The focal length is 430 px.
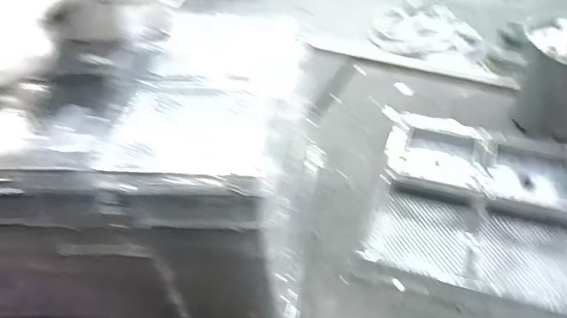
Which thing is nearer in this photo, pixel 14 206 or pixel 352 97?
pixel 14 206

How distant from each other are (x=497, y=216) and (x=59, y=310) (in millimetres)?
572

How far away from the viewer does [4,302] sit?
52.1 cm

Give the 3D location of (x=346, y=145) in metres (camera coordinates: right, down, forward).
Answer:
(0.120, -0.024, 0.778)

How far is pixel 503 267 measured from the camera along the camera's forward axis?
55.2 centimetres

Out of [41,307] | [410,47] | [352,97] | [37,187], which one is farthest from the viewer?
[410,47]

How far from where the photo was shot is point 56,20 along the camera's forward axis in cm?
43.0

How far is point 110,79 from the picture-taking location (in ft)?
1.527

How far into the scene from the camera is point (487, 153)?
2.215 ft

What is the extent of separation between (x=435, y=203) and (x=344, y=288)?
20.0 cm

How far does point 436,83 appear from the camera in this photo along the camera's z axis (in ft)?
2.964

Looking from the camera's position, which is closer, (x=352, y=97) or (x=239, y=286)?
(x=239, y=286)

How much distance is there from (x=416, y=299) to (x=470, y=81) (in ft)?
1.827

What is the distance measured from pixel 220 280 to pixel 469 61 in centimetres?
78.8

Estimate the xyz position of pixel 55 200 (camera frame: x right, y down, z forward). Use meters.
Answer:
(-0.181, 0.034, 0.386)

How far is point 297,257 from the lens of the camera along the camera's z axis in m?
0.571

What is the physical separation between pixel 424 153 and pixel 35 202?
54.4 cm

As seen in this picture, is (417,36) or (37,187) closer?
(37,187)

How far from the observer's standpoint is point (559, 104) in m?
0.711

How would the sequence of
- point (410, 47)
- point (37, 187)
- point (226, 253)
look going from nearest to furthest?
point (37, 187) < point (226, 253) < point (410, 47)

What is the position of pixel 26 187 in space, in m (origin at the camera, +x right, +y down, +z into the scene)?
(-0.196, 0.022, 0.375)

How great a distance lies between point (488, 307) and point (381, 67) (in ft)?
1.989

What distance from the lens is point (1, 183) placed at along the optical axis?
14.58 inches
